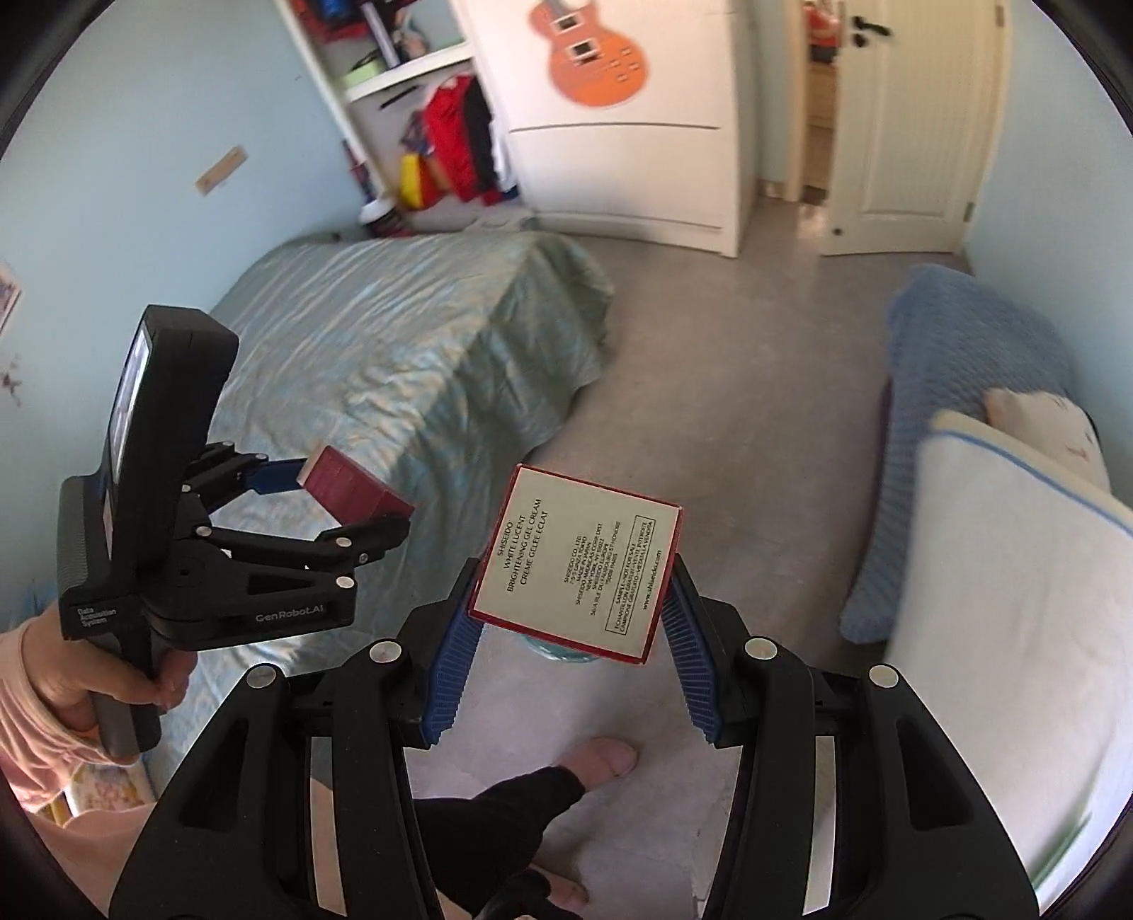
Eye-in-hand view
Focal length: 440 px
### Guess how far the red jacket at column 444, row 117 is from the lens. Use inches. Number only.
52.6

